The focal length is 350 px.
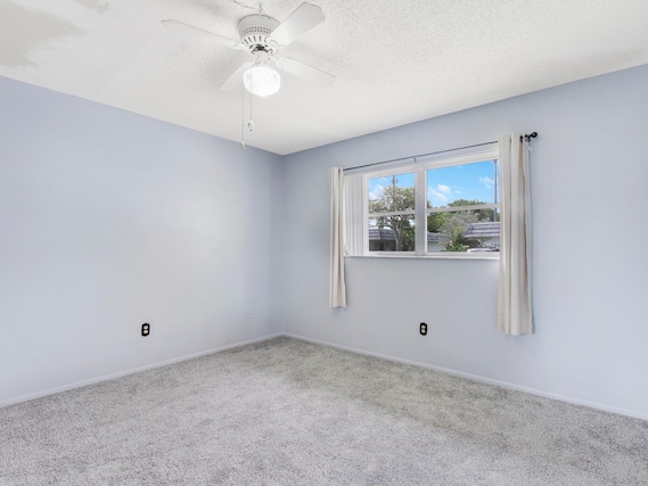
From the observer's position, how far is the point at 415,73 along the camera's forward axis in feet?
8.16

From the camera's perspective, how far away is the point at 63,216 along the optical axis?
289 centimetres

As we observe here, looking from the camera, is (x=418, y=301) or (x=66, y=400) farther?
(x=418, y=301)

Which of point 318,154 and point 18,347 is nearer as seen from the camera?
point 18,347

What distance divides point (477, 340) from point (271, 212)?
2.87 meters

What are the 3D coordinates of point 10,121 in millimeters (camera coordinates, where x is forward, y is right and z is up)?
(2663, -2361, 920)

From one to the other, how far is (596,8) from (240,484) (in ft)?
10.0

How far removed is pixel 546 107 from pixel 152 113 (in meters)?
3.43

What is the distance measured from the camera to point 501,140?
9.35 feet

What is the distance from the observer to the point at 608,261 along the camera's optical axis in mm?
2452

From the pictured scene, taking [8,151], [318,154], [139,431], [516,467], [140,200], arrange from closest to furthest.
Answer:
[516,467] → [139,431] → [8,151] → [140,200] → [318,154]

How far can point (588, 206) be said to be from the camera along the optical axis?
8.32ft

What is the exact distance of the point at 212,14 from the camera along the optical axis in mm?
1862

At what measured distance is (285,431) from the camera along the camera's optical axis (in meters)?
2.24

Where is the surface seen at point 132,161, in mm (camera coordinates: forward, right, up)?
(3327, -1811, 777)

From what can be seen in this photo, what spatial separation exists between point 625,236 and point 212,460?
3.03 meters

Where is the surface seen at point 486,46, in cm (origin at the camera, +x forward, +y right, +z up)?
(214, 101, 122)

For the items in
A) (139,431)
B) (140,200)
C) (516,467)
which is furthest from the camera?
(140,200)

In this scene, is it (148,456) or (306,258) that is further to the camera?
(306,258)

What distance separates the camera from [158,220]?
352 cm

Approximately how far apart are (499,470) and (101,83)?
3.70 m

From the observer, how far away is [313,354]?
152 inches

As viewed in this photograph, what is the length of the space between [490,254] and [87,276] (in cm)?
352
